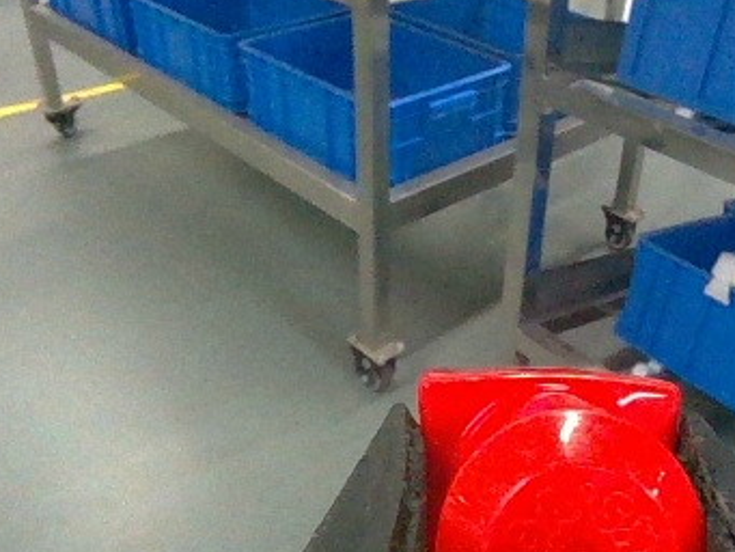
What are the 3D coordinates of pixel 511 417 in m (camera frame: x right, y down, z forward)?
(0.015, 0.015, 0.091)

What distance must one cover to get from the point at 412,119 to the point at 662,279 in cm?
48.3

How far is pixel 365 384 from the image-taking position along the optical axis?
1632mm

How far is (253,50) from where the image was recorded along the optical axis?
5.279 ft

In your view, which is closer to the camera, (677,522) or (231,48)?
(677,522)

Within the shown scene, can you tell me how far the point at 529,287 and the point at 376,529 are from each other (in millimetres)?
1249

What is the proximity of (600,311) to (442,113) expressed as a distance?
43.5 centimetres

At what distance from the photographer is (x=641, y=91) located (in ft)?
3.462

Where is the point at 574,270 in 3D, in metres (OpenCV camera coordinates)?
(0.345, -0.008, 1.427)

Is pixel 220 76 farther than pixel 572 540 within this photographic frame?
Yes

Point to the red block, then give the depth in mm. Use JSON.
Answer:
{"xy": [561, 537], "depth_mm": 77}

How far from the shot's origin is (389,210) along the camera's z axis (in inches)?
56.15

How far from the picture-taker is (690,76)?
0.994m

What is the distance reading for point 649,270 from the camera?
1.234m

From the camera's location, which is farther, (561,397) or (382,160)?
(382,160)

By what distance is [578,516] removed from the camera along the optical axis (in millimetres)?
77

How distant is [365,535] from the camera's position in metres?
0.075

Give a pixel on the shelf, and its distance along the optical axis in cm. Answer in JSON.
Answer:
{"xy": [373, 33], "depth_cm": 124.4}

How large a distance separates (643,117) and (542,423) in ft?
3.249
